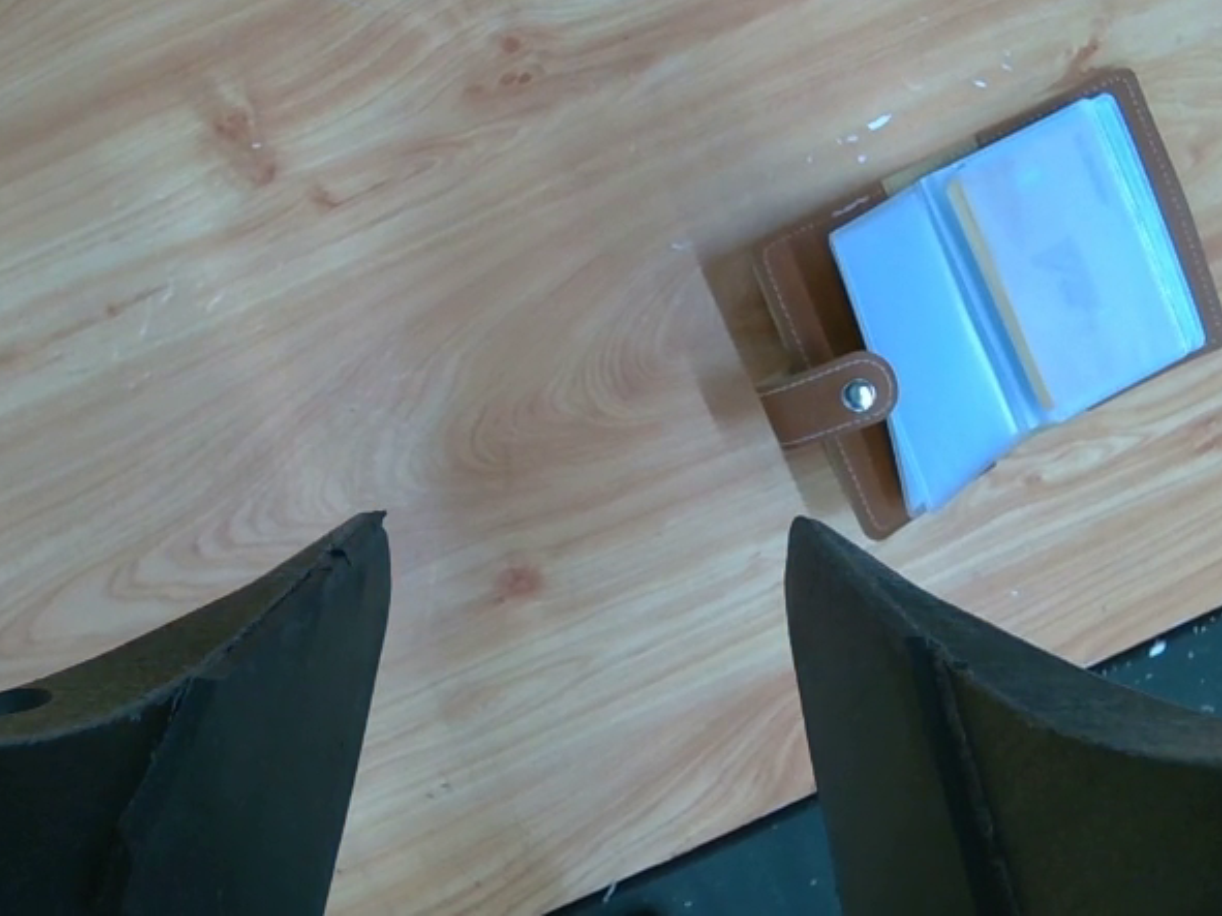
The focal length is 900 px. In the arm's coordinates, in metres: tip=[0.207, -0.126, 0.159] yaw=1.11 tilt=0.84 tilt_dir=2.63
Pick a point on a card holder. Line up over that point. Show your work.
Card holder: at (795, 259)
Going straight down, the gripper lands at: (559, 456)
Gap right in the image ~ 0.071 m
Gap up in the image ~ 0.064 m
Image right, in the arm's axes = (cos(yaw), sin(yaw)) = (cos(1.11), sin(1.11)) = (0.445, 0.896)
Image up, in the arm's axes = (-sin(yaw), cos(yaw)) = (-0.896, 0.445)
Move = gap right * image right + gap up * image up = 0.071 * (0.445, 0.896) + 0.064 * (-0.896, 0.445) = (-0.026, 0.092) m
New position = tip + move = (0.207, -0.126) + (-0.026, 0.092) = (0.181, -0.034) m
Distance to move = sqrt((-0.026)**2 + 0.092**2) = 0.096 m
Lined up before moving (within 0.02 m)? 0.096 >= 0.02, so no
